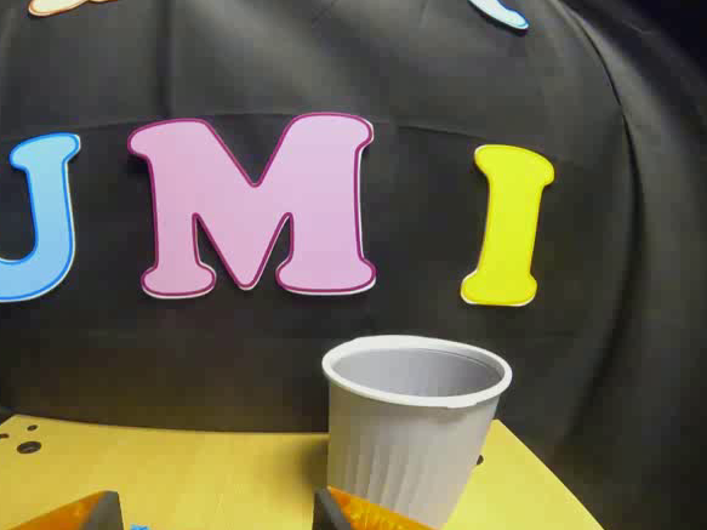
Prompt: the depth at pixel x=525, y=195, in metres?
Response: 0.610 m

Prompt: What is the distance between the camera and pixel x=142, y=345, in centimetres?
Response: 54.8 cm

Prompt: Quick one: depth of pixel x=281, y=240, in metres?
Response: 0.560 m

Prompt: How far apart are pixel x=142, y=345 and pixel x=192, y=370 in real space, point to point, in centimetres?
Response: 9.8 cm

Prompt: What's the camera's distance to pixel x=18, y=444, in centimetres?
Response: 45.1 cm

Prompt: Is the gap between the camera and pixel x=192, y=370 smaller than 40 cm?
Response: no

